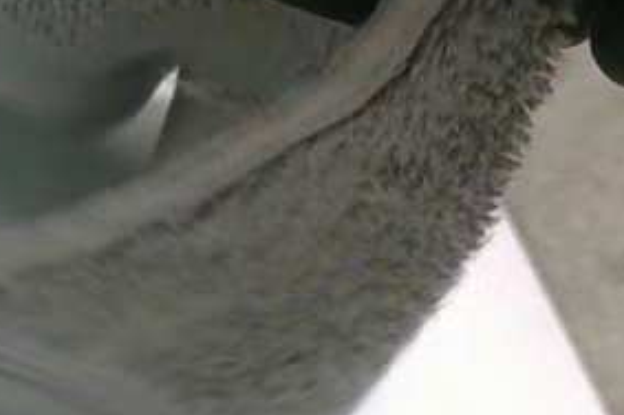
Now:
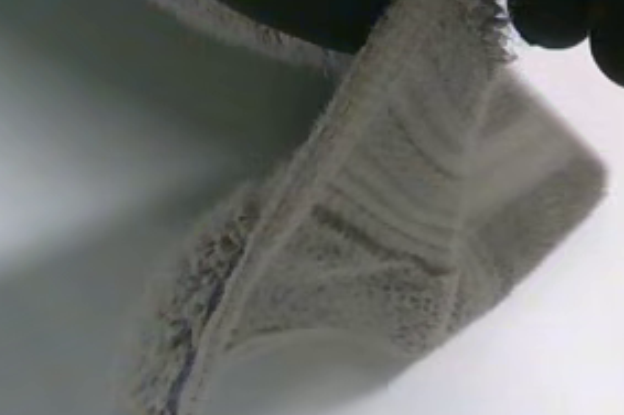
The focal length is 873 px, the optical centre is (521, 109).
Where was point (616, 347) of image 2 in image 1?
out of view
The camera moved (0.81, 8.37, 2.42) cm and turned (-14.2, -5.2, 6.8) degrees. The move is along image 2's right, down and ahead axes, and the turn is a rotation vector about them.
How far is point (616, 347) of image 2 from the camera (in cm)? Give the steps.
Same point in image 1: out of view, so can't triangulate
Depth ≈ 44.2 cm
